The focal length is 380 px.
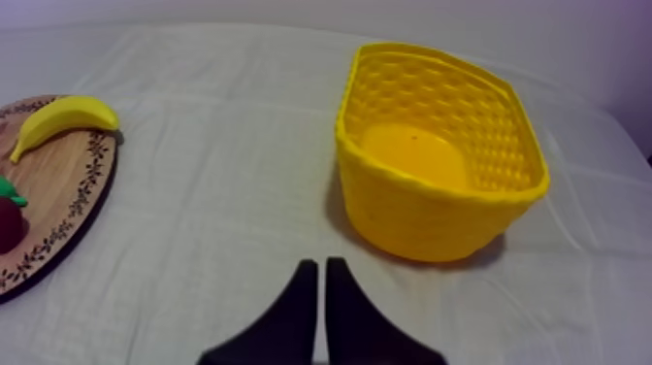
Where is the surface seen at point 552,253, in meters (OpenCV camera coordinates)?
(0.228, 0.074, 0.347)

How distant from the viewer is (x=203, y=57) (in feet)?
1.61

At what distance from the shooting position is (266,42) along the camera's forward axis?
1.796 feet

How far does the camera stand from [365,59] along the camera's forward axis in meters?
0.36

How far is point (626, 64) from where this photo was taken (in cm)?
59.0

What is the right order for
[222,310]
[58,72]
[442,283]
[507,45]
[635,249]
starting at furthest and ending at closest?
[507,45], [58,72], [635,249], [442,283], [222,310]

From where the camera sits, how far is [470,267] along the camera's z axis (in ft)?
1.05

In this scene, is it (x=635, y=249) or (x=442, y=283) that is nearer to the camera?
(x=442, y=283)

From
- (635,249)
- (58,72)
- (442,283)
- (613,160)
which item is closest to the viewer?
(442,283)

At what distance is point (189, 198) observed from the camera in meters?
0.32

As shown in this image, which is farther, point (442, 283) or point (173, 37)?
point (173, 37)

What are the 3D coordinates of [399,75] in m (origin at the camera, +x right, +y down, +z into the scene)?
(0.068, -0.119, 0.398)

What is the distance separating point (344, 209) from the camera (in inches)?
13.54

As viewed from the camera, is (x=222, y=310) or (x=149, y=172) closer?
(x=222, y=310)

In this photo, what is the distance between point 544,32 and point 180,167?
25.19 inches

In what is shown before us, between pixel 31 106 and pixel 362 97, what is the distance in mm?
424

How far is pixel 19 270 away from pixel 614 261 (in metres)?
0.60

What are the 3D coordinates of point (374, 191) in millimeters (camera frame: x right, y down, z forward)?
(26, 5, 256)

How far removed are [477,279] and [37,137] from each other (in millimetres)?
478

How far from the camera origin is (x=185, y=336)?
23.6 centimetres

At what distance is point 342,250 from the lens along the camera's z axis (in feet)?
1.02

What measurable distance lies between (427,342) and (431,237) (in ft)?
0.27

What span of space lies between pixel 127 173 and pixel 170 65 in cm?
21.1
